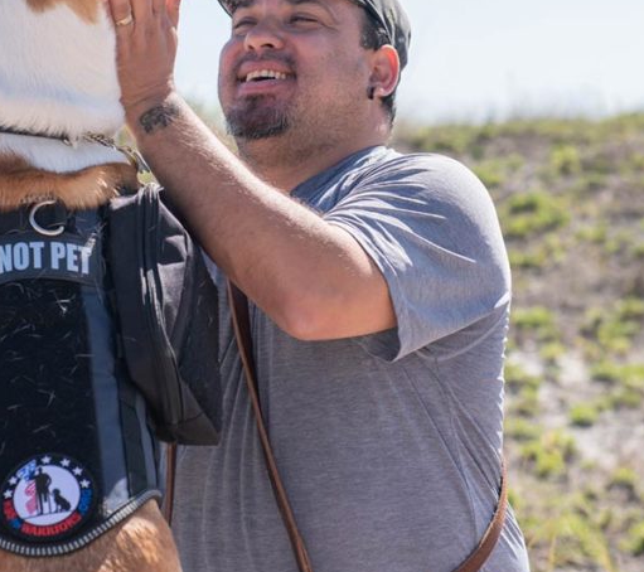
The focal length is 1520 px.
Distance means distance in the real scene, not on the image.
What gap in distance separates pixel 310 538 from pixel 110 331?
0.73 metres

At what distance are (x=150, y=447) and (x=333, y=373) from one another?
63 cm

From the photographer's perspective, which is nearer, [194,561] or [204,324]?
[204,324]

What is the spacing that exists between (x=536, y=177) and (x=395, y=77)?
463 inches

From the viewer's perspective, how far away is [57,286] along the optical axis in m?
2.39

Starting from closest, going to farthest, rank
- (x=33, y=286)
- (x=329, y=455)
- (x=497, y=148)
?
(x=33, y=286) < (x=329, y=455) < (x=497, y=148)

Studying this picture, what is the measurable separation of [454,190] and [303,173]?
0.47m

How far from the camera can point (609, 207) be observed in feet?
47.5

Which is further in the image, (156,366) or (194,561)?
(194,561)

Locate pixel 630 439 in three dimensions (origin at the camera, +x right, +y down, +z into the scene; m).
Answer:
(2.25, 1.12, 11.29)

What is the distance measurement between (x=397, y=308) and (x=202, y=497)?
2.06 feet

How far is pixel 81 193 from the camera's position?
248 centimetres

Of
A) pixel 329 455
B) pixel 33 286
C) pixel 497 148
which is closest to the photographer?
pixel 33 286

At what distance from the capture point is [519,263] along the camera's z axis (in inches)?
541

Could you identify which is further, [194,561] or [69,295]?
[194,561]

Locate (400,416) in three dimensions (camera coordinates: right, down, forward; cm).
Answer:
(15, 25, 294)

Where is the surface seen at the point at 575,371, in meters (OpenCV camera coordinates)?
(2.00, 0.67, 12.22)

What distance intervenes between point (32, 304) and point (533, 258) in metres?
11.6

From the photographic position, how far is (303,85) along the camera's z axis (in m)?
3.27

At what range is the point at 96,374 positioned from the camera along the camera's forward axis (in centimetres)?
236

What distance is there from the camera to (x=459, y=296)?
2.90 m

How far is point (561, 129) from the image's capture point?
627 inches

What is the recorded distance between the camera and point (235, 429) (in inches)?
121
